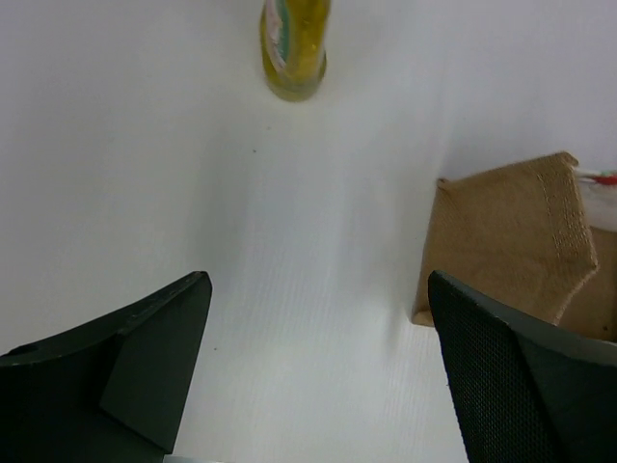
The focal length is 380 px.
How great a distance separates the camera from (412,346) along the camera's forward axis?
352mm

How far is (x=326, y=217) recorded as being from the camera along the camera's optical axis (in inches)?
13.71

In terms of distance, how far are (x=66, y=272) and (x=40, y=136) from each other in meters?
0.121

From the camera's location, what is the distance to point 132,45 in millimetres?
337

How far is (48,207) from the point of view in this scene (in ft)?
1.063

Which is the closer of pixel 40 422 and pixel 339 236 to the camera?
pixel 40 422

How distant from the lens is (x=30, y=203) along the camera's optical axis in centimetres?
32.2

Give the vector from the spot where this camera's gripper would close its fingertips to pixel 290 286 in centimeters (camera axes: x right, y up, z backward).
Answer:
(-2.2, -3.1, -19.3)

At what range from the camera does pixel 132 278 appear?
12.92 inches

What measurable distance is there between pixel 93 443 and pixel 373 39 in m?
0.379

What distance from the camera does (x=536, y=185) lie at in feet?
0.764

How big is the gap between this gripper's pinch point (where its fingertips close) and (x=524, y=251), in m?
0.179

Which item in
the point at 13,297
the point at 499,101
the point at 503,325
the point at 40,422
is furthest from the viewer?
the point at 499,101

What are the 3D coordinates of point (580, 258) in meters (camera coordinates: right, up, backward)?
(0.153, -0.015, -0.213)

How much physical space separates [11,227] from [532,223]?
411 millimetres

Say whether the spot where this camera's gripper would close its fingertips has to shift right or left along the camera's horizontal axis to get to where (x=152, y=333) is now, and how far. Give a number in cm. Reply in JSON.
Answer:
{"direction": "left", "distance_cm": 4.4}

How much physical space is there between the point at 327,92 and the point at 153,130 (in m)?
0.162

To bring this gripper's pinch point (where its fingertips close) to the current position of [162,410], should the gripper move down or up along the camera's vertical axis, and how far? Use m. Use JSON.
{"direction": "down", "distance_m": 0.032}

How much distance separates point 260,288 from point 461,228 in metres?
0.184

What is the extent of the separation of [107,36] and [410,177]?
0.305 metres

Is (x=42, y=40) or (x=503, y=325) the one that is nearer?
(x=503, y=325)

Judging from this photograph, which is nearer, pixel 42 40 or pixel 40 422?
pixel 40 422

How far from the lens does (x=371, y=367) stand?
0.347 m

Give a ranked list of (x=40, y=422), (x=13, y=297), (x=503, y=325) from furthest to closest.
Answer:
1. (x=13, y=297)
2. (x=503, y=325)
3. (x=40, y=422)

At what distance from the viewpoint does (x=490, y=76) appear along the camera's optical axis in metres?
0.372

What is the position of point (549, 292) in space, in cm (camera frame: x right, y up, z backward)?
(13.9, -3.6, -22.0)

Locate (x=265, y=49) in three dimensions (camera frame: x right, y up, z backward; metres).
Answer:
(-0.040, 0.151, -0.310)
